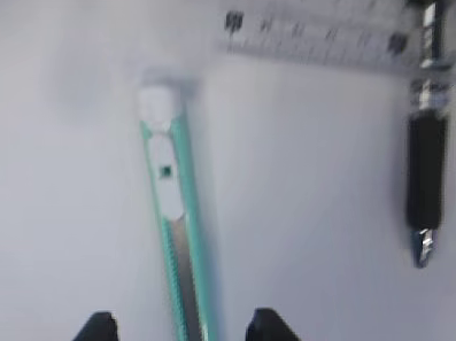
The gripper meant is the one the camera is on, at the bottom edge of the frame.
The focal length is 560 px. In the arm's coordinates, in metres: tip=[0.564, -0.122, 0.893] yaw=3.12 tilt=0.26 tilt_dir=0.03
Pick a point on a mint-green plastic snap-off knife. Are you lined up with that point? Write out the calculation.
Mint-green plastic snap-off knife: at (165, 136)
Where the gripper would land: (240, 168)
Offset right in the image ~ -0.026 m
Offset up in the image ~ 0.013 m
Image right, in the arm's axes = (cos(yaw), sin(yaw)) = (cos(3.12), sin(3.12)) = (-1.000, 0.022)
Image up, in the arm's axes = (-sin(yaw), cos(yaw)) = (-0.022, -1.000)
Move = offset right * image right + offset up * image up = -0.026 * (-1.000, 0.022) + 0.013 * (-0.022, -1.000) = (0.026, -0.014) m
Goal = tip + move = (0.564, -0.122) + (0.026, -0.014) = (0.590, -0.136) m
Distance to move = sqrt(0.026**2 + (-0.014)**2) = 0.030 m
Lined up (within 0.02 m)? 0.030 >= 0.02, so no
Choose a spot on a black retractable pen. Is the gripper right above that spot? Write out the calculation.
Black retractable pen: at (424, 156)
Where the gripper would land: (240, 168)
Offset right in the image ~ 0.060 m
Offset up in the image ~ 0.012 m
Image right, in the arm's axes = (cos(yaw), sin(yaw)) = (cos(3.12), sin(3.12)) = (-1.000, 0.022)
Image up, in the arm's axes = (-sin(yaw), cos(yaw)) = (-0.022, -1.000)
Move = offset right * image right + offset up * image up = 0.060 * (-1.000, 0.022) + 0.012 * (-0.022, -1.000) = (-0.060, -0.011) m
Goal = tip + move = (0.564, -0.122) + (-0.060, -0.011) = (0.504, -0.133) m
Distance to move = sqrt((-0.060)**2 + (-0.011)**2) = 0.061 m
Lined up (within 0.02 m)? 0.061 >= 0.02, so no
